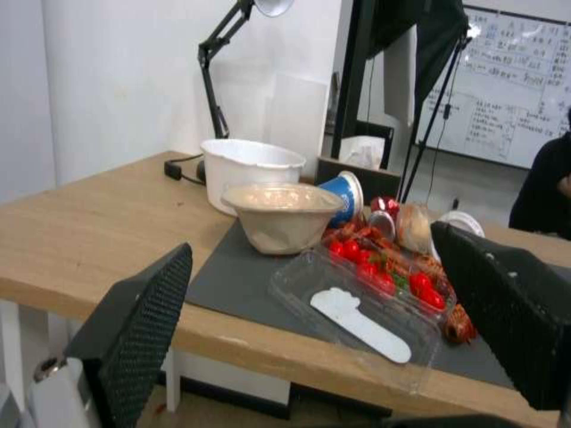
### the depth at the surface at (552, 63)? Roughly is fine.
235cm.

### What is the depth value of the surface at (259, 80)? Roughly is fine.
85cm.

### Which is further off, the surface at (254, 274) or the surface at (53, 143)?
The surface at (53, 143).

### How far is it from the surface at (53, 143) over to the surface at (259, 80)? Roughly is fine.
73cm.

